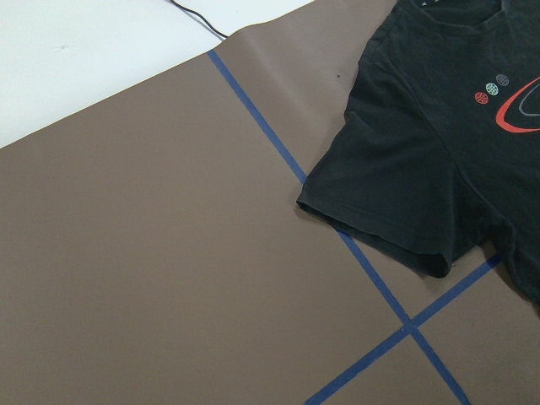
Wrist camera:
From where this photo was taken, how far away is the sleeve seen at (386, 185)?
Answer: roughly 44.9 centimetres
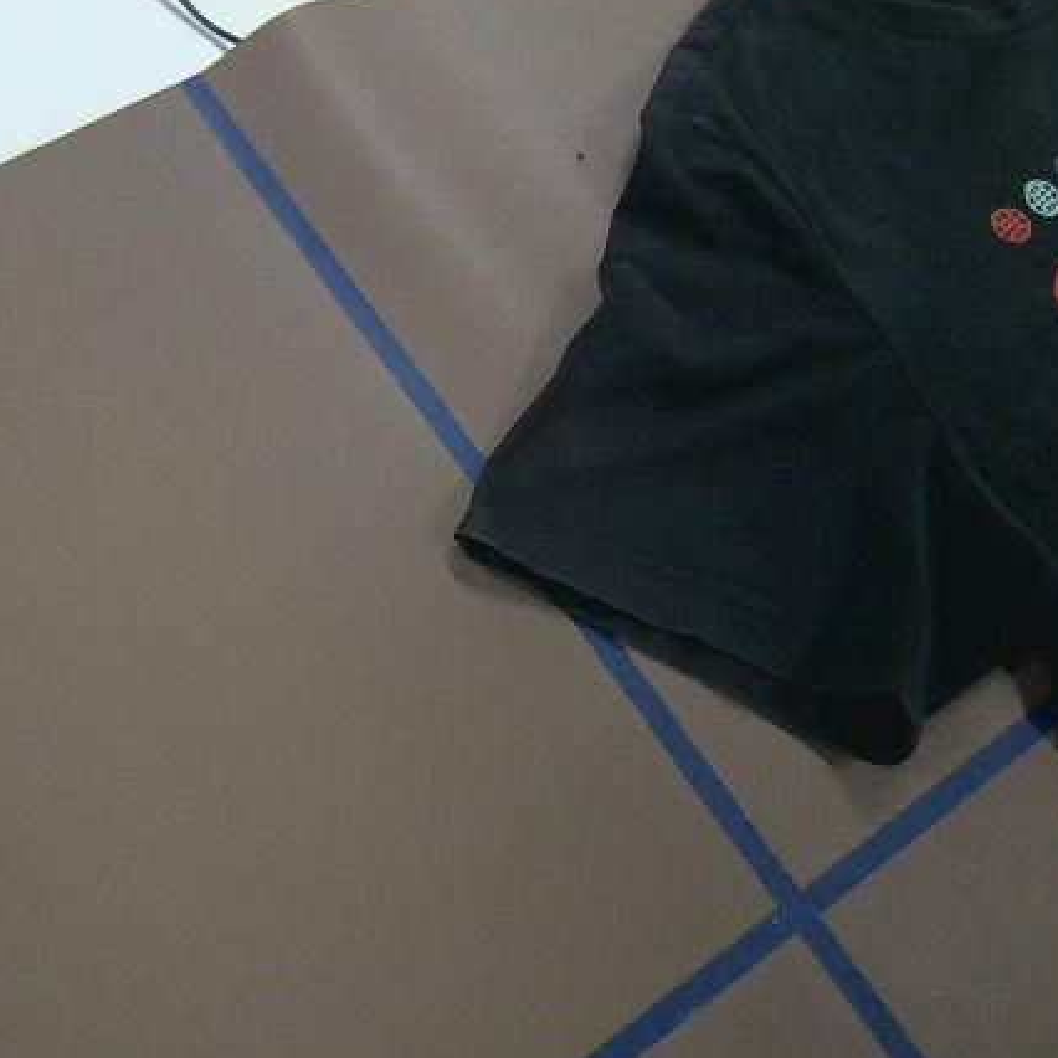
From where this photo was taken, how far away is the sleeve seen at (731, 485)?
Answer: roughly 43.7 centimetres
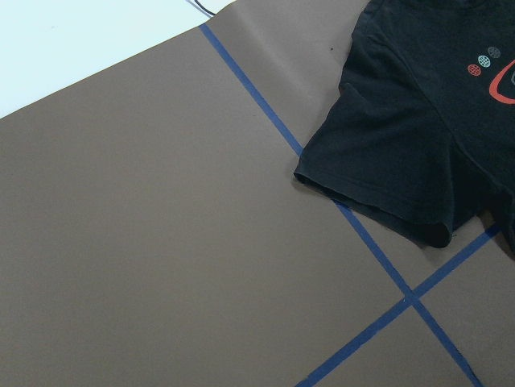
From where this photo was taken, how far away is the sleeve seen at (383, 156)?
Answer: roughly 42.4 centimetres
